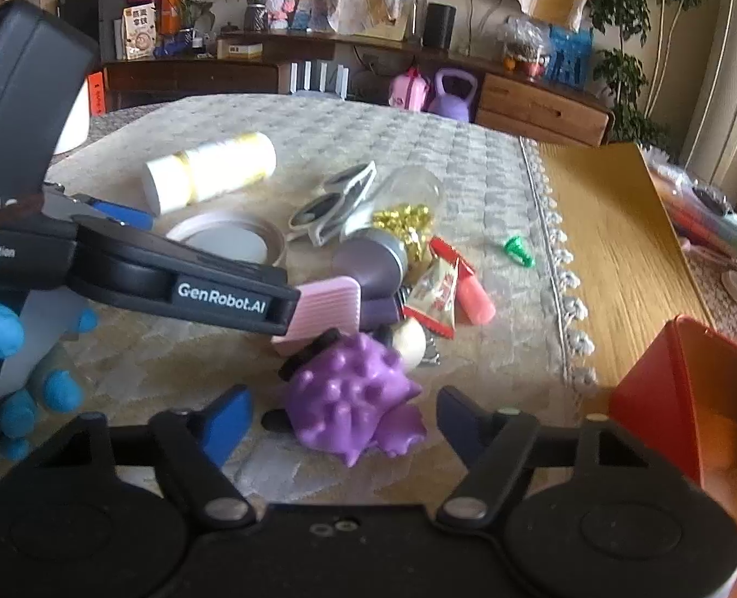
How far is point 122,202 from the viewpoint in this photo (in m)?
0.29

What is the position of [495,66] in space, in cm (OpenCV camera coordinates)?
(52.9, -94.3, 140.0)

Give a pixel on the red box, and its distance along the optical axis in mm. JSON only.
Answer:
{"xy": [684, 395], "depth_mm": 129}

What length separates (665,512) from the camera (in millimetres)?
47

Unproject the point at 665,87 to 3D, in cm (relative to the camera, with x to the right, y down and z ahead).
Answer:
(124.2, -86.5, 116.7)

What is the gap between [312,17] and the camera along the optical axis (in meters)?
1.57

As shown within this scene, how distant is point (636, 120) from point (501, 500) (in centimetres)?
169.4

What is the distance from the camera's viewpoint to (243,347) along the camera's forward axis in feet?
0.66

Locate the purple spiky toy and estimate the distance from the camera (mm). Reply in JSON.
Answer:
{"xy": [351, 397], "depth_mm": 140}

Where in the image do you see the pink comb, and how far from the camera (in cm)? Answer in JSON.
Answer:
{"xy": [327, 307], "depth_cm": 21.1}

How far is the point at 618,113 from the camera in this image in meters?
1.23

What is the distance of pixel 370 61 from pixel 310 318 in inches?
72.43

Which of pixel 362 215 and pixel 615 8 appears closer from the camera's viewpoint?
pixel 362 215

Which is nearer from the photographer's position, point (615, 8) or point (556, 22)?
point (615, 8)

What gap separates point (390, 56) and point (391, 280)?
178.5 cm

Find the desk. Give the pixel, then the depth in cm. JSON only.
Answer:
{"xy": [411, 144], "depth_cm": 45.5}

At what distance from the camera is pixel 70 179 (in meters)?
0.32

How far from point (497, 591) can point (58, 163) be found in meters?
0.52

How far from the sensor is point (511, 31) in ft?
4.17

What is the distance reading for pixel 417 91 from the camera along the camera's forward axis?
1.45m

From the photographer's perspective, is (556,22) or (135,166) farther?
(556,22)
